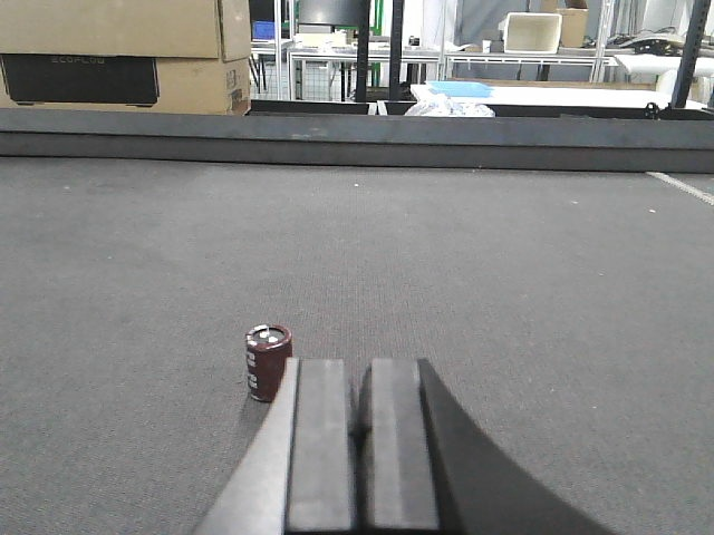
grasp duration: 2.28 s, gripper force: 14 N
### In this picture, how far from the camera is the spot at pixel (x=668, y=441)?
34.4 cm.

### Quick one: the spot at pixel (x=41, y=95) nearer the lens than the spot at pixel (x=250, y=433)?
No.

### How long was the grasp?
The grasp lasted 2.28 s.

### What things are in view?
A small dark cylinder, gripper fingers, cardboard boxes, a crumpled clear plastic bag, a white bin and cluttered shelves or benches are in view.

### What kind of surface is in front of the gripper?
A flat, dark grey surface

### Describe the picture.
A gripper points across a flat grey surface towards a small dark brown cylinder standing upright, with cardboard boxes and cluttered workbenches in the background.

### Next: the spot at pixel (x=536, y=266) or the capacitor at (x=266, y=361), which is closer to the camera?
The capacitor at (x=266, y=361).

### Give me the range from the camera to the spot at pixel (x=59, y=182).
78.4 cm.

